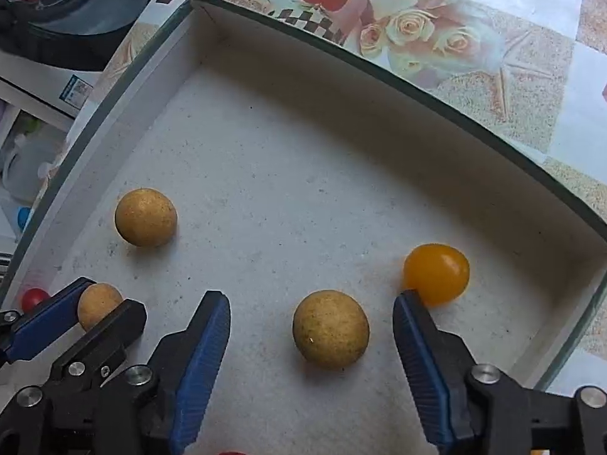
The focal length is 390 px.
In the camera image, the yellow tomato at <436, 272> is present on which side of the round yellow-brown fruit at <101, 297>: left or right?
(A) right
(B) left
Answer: A
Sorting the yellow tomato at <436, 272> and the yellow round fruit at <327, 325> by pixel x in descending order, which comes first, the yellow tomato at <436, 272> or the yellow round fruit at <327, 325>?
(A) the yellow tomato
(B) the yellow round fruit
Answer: A
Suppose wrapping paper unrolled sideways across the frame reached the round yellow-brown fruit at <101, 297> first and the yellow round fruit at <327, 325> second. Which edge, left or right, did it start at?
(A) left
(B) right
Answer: A
